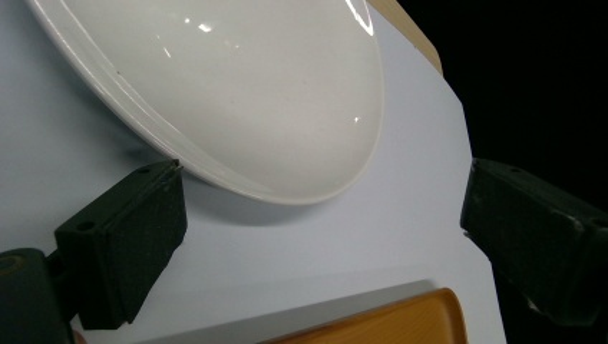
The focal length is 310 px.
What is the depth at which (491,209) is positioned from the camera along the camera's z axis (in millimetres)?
86

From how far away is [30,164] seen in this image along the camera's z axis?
83 millimetres

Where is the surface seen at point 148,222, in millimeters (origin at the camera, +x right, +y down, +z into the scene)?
(-35, 11, 69)

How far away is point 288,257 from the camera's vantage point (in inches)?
5.74

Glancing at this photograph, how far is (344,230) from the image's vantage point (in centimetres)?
18.3

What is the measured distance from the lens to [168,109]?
115 millimetres

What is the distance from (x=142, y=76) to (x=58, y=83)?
2.6cm

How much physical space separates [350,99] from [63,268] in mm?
173

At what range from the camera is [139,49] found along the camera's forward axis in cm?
11.1

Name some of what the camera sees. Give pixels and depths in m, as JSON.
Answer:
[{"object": "plate", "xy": [237, 92], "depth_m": 0.140}]

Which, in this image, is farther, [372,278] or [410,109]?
[410,109]

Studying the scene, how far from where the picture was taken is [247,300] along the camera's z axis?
0.125 metres

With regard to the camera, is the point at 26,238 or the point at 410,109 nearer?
the point at 26,238

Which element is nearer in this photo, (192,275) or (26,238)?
(26,238)

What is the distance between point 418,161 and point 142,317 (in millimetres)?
253

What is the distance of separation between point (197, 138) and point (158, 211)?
0.054 meters

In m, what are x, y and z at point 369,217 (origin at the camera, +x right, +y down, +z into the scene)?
(0.043, 0.030, 0.205)

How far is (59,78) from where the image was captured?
91 mm
